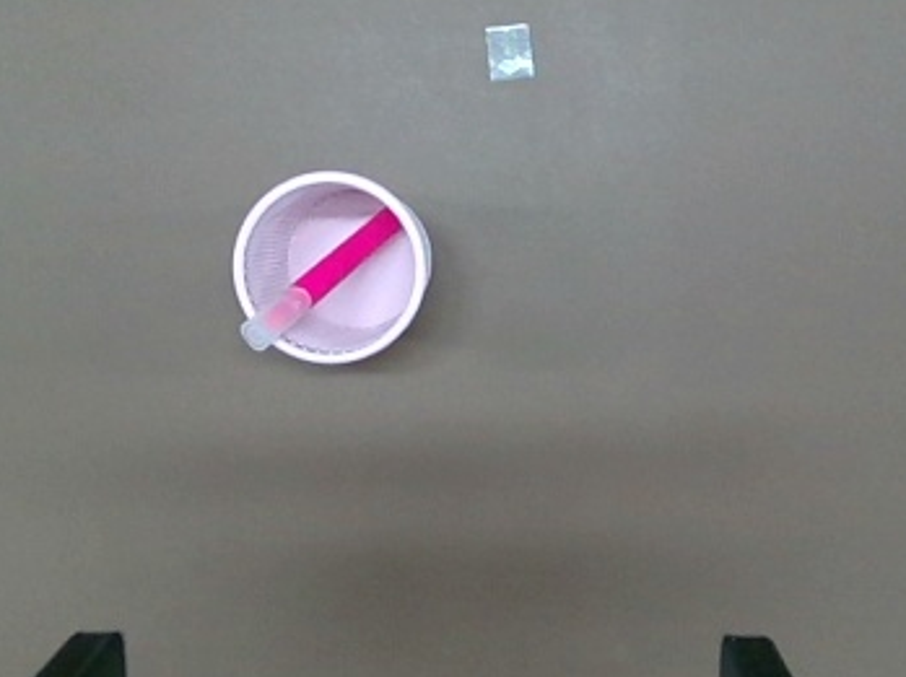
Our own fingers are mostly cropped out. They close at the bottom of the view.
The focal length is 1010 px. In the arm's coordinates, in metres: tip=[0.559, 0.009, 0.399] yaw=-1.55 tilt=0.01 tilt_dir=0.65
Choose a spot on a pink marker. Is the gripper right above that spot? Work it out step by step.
Pink marker: at (354, 252)
Spot straight below the gripper: (478, 333)
Gap right in the image: about -0.061 m
Gap up in the image: about 0.048 m
Image right, in the arm's axes = (cos(yaw), sin(yaw)) = (cos(-1.55), sin(-1.55)) = (0.021, -1.000)
Image up, in the arm's axes = (-sin(yaw), cos(yaw)) = (1.000, 0.021)
Move = gap right * image right + gap up * image up = -0.061 * (0.021, -1.000) + 0.048 * (1.000, 0.021) = (0.047, 0.062) m
Goal = tip + move = (0.559, 0.009) + (0.047, 0.062) = (0.606, 0.071) m
Length of the move = sqrt(0.047^2 + 0.062^2) = 0.078 m
Lined up (within 0.02 m)? 0.078 >= 0.02, so no
